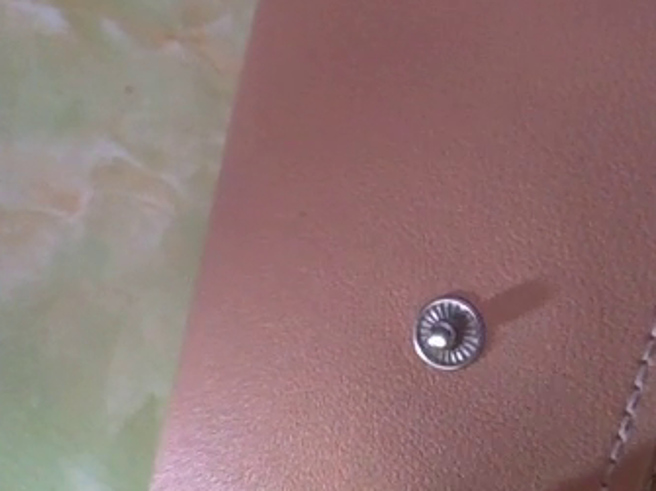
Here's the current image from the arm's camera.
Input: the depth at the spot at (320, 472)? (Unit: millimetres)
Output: 101
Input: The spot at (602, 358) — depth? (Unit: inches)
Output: 3.2
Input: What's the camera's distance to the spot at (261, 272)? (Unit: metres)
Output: 0.110
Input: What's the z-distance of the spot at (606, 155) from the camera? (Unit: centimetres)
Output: 8.2
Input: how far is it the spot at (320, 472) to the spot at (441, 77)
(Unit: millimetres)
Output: 53
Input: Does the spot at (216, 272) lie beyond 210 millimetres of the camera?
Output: No
